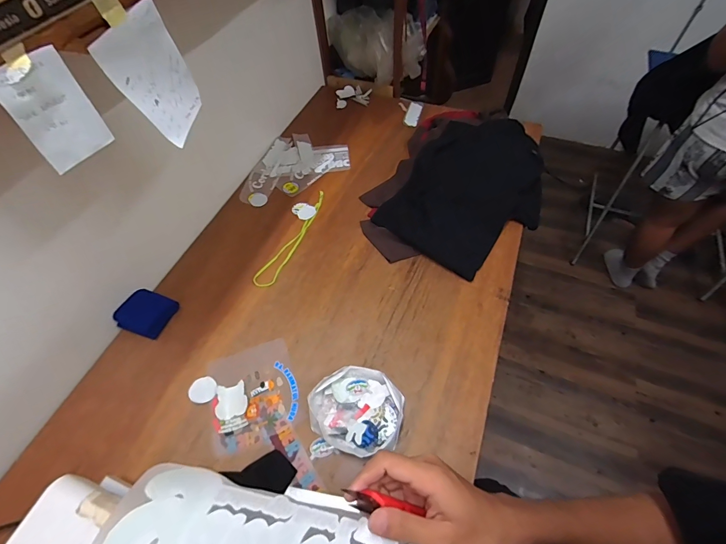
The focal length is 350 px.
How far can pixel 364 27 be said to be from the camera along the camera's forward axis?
1.390 m

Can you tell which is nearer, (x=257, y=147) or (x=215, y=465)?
(x=215, y=465)

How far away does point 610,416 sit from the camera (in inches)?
57.68

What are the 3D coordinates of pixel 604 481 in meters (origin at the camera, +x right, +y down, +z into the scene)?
(0.931, 0.809, 1.350)

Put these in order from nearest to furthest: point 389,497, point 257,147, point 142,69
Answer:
point 389,497, point 142,69, point 257,147

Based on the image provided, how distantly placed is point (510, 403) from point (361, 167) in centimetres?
116.6

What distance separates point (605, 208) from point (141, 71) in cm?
205.9

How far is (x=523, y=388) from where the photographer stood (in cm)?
153.5

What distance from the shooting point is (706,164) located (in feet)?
3.775

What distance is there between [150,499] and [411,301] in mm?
736

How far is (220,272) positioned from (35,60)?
66.9cm

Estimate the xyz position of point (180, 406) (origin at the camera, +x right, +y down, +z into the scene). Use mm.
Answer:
(-407, 300, 783)

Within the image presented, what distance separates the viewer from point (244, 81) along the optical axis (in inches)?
43.67

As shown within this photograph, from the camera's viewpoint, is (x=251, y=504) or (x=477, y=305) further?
(x=477, y=305)

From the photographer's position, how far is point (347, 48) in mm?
1382

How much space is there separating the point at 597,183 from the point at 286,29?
6.054ft

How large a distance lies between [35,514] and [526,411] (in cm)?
154.8

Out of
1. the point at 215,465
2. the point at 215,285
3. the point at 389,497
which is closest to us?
the point at 389,497

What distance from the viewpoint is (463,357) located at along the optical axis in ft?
2.718

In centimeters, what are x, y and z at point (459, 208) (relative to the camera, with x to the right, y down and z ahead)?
(28.3, -18.5, 103.0)

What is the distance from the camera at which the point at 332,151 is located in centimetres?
125.6

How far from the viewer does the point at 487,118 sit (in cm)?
117.2

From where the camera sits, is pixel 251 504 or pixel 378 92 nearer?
pixel 251 504
